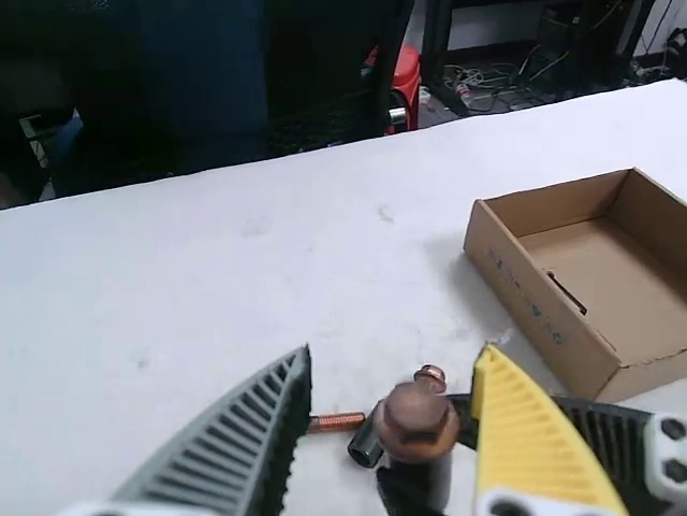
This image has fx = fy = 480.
What is the distance between the camera and the loose copper shank at [337, 421]? Measure in m.
=> The loose copper shank at [337, 421] sits about 0.289 m away.
depth of point [563, 247]
Measure in m.
=> 0.420 m or so.
What depth does the camera see point [342, 448] at? Measure in m.
=> It's 0.282 m away.
For this image, is point [640, 185] less than 0.3 m away from the camera?
=> No
